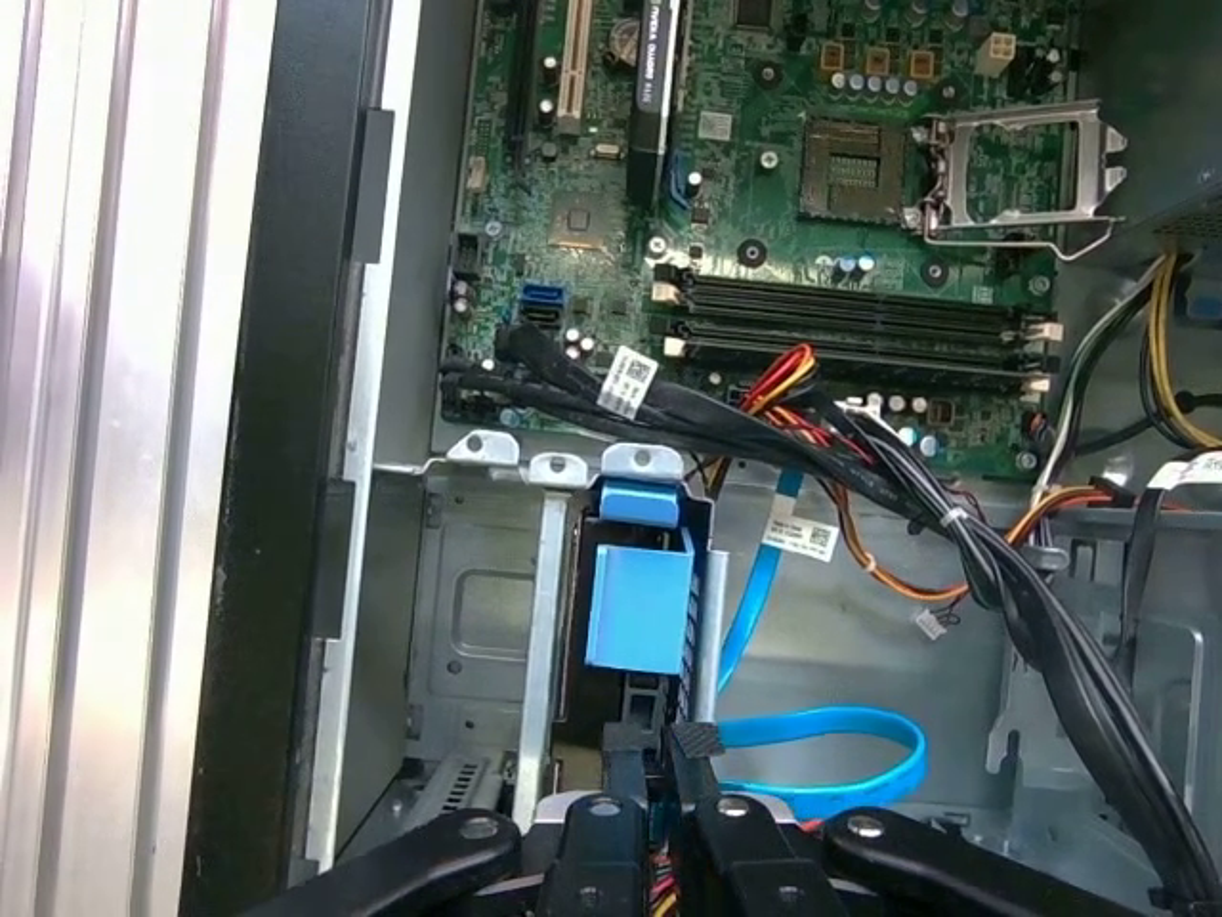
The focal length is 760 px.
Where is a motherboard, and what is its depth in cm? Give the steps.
Pixel: (697, 182)
Edge pixels: (459, 203), (1048, 240)
Span in the image = √((1048 − 459)² + (240 − 203)²) = 590 px
Actual span ≈ 23.9 cm
Distance from the camera = focal length × actual span / span in the image = 760 × 23.9 / 590 = 30.8 cm
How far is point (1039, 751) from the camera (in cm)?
26.1
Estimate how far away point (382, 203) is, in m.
0.155
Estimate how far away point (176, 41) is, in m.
0.327
